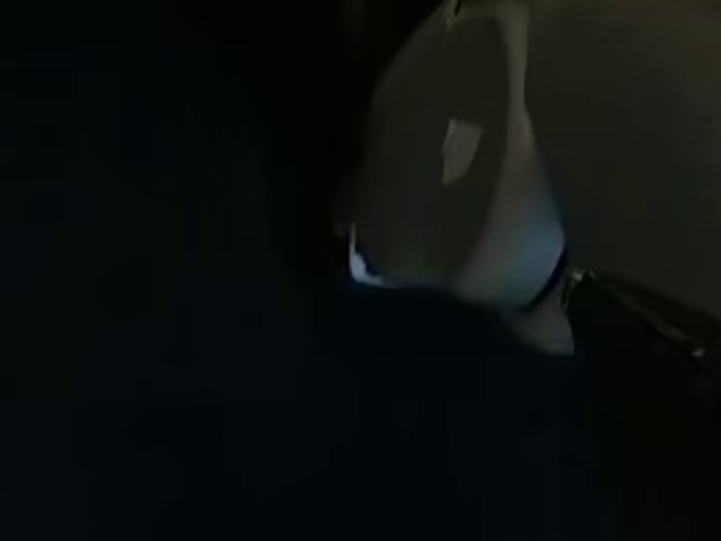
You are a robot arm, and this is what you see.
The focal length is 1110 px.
which is nearer, point (578, 317) or point (550, 4)
Answer:
Point (578, 317).
which is nearer, point (531, 192) or point (633, 381)
Answer:
Point (633, 381).
Let me know the depth of point (517, 153).
Answer:
10.2 inches.
Under 6.5 inches from the camera, point (556, 20)? Return a boolean.
Answer:
False
